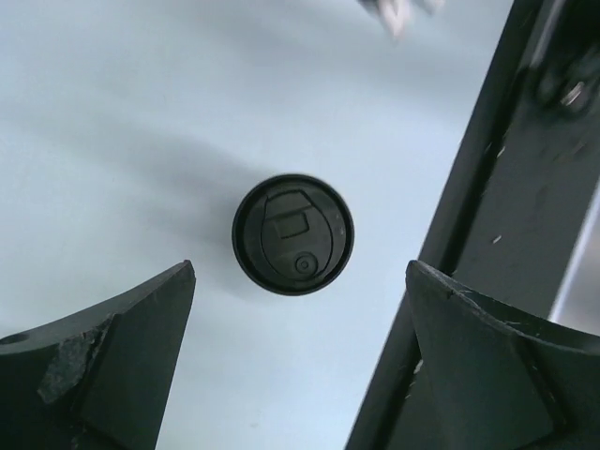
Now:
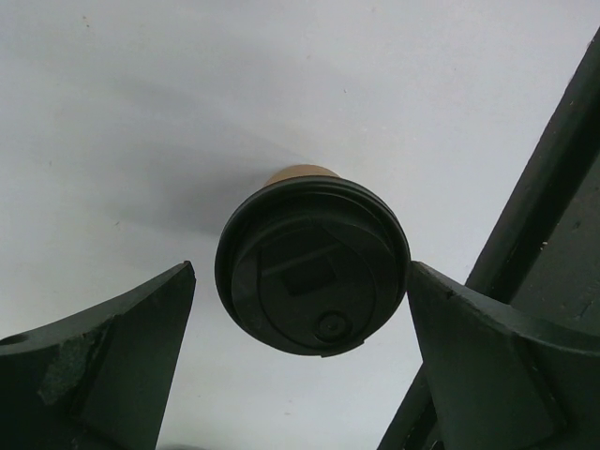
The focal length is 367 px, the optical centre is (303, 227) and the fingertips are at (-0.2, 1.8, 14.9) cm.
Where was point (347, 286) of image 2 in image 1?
[316, 235]
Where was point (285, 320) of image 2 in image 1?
[275, 256]
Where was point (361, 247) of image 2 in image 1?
[325, 209]
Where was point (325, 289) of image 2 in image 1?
[302, 236]
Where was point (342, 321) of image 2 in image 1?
[311, 262]
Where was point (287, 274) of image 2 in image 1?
[279, 222]
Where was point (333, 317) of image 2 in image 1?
[306, 258]
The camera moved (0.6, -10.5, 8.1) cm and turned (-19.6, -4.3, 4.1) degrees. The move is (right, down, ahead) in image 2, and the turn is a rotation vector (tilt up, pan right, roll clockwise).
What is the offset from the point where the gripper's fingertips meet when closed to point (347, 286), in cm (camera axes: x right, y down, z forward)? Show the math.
Match in image 1: (316, 235)
Lens distortion: small
With the camera's turn undone = (316, 235) rotated by (19.6, 4.3, -4.1) degrees = (341, 103)
Parallax in y = 103 - 286 = -183 px
Pixels from centre = 103 - 227 = -124 px
Depth = (focal length * move down - pixels from centre * move ahead) / parallax = (367 * (-10.5) - (-124) * 8.1) / (-183) = (-3853.5 - (-1004.4)) / (-183) = -2849.1 / (-183) = 15.6 cm
Right of the camera = (x - centre x) * depth / focal length = (347 - 303) * 15.6 / 367 = 1.9 cm
Down from the camera = (y - centre y) * depth / focal length = (286 - 227) * 15.6 / 367 = 2.5 cm
Offset = (right, down, depth) - fingertips = (1.9, 2.5, 15.6) - (-0.2, 1.8, 14.9) = (2.1, 0.7, 0.7) cm
Between the fingers? maybe
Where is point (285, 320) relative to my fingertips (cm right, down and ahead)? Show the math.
Match in image 1: (275, 256)
Lens distortion: small
With the camera's turn undone = (275, 256) rotated by (19.6, 4.3, -4.1) degrees = (300, 129)
Parallax in y = 129 - 320 = -191 px
Pixels from centre = 129 - 227 = -98 px
Depth = (focal length * move down - pixels from centre * move ahead) / parallax = (367 * (-10.5) - (-98) * 8.1) / (-191) = (-3853.5 - (-793.8)) / (-191) = -3059.7 / (-191) = 16.0 cm
Right of the camera = (x - centre x) * depth / focal length = (285 - 303) * 16.0 / 367 = -0.8 cm
Down from the camera = (y - centre y) * depth / focal length = (320 - 227) * 16.0 / 367 = 4.1 cm
Offset = (right, down, depth) - fingertips = (-0.8, 4.1, 16.0) - (-0.2, 1.8, 14.9) = (-0.6, 2.3, 1.1) cm
Between the fingers? no
